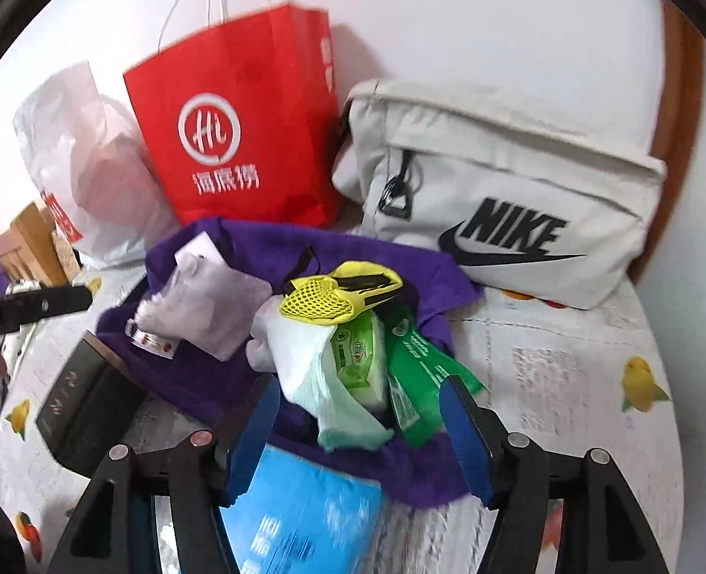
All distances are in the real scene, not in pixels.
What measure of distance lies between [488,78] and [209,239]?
0.40m

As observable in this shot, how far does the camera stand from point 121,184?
306mm

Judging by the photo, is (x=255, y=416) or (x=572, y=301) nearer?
(x=255, y=416)

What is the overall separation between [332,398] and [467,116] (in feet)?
0.77

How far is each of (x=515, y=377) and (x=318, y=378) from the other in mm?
165

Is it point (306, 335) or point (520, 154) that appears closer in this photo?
point (306, 335)

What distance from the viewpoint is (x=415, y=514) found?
0.15 m

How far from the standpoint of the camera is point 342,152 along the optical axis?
31.0 centimetres

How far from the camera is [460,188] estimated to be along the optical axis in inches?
9.09

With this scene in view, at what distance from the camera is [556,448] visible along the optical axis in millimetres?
166

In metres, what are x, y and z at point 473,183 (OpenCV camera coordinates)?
(0.100, -0.087, 0.226)

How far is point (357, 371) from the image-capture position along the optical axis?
0.19m

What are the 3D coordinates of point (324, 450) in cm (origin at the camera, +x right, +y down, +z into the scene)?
(-1.8, 9.9, 16.3)

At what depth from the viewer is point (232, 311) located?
0.27m

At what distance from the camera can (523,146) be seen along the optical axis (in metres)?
0.21

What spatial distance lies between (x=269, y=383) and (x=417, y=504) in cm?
13.4

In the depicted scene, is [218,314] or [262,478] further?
[218,314]

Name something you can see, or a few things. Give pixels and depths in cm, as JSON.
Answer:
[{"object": "white cloth", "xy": [304, 355], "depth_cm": 17.8}, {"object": "green wipes pack", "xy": [358, 355], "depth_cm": 19.8}, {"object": "blue packet", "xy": [300, 521], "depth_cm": 11.1}]
